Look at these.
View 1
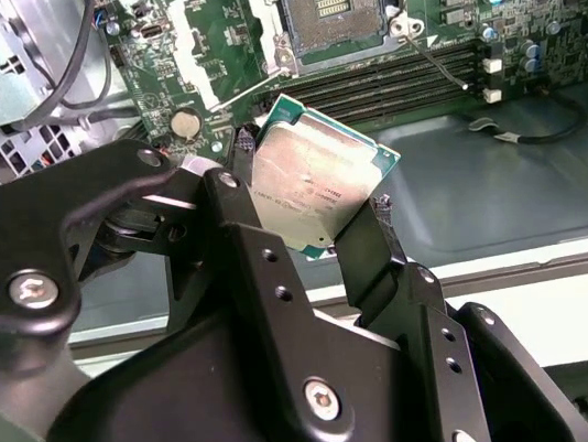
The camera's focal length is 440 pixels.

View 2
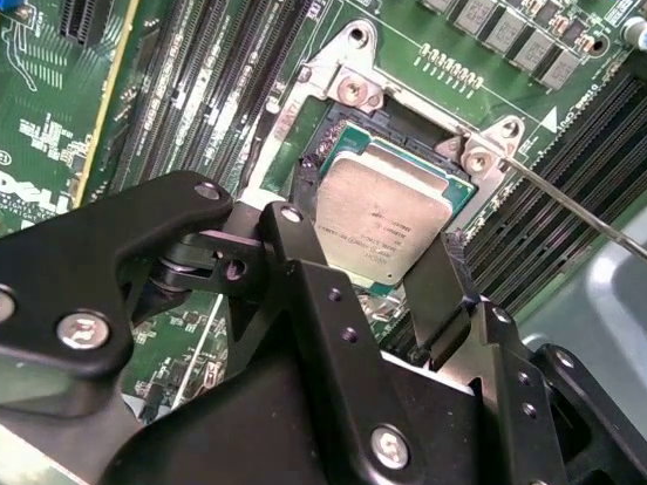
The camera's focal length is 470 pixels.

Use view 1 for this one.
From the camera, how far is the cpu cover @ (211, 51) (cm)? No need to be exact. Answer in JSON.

{"result_cm": 27}

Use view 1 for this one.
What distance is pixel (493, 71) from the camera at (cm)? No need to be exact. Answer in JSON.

{"result_cm": 27}

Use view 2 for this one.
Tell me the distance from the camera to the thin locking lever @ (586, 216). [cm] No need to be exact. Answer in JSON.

{"result_cm": 11}

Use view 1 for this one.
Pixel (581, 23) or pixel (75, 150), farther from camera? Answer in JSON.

{"result": "pixel (75, 150)"}

